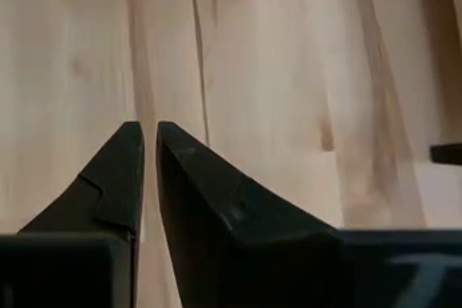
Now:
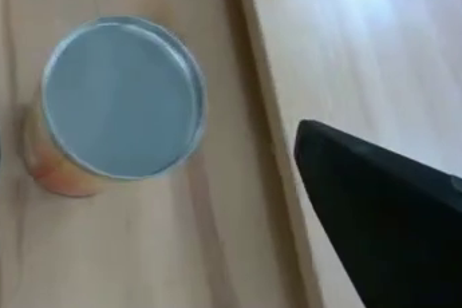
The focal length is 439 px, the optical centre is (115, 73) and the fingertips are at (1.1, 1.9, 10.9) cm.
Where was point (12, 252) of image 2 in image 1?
[209, 13]
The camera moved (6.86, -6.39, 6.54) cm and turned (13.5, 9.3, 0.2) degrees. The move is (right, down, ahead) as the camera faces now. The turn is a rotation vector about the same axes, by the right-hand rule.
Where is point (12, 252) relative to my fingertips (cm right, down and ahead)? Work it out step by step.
In image 1: (209, 13)
Lens distortion: small
Corrected for the turn = (209, 13) rotated by (-13.5, -9.3, -0.2) degrees = (136, 117)
Parallax in y = 117 - 252 = -135 px
Pixels from centre = 117 - 73 = 44 px
Depth = (focal length * move down - pixels from centre * move ahead) / parallax = (439 * (-6.39) - 44 * 6.54) / (-135) = (-2805.21 - 287.76) / (-135) = -3092.97 / (-135) = 22.9 cm
Right of the camera = (x - centre x) * depth / focal length = (12 - 115) * 22.9 / 439 = -5.4 cm
Down from the camera = (y - centre y) * depth / focal length = (252 - 73) * 22.9 / 439 = 9.3 cm
From the fingertips = (right, down, depth) - fingertips = (-5.4, 9.3, 22.9) - (1.1, 1.9, 10.9) = (-6.5, 7.4, 12.0) cm
Would the fingertips close on that exact spot? no
